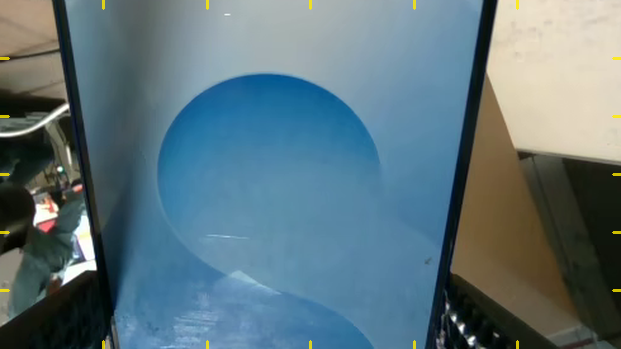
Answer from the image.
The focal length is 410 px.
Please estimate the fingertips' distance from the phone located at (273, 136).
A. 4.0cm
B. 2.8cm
A
